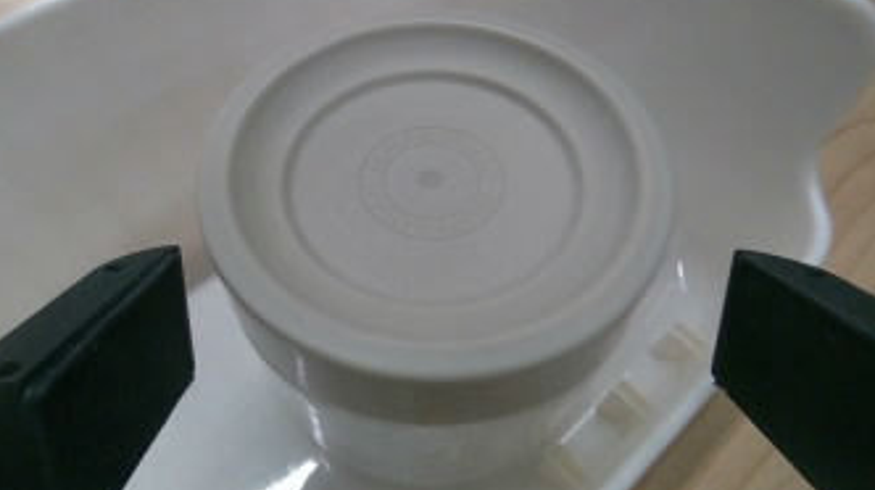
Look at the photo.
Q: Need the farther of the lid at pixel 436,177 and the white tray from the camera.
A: the white tray
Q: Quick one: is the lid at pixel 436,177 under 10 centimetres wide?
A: yes
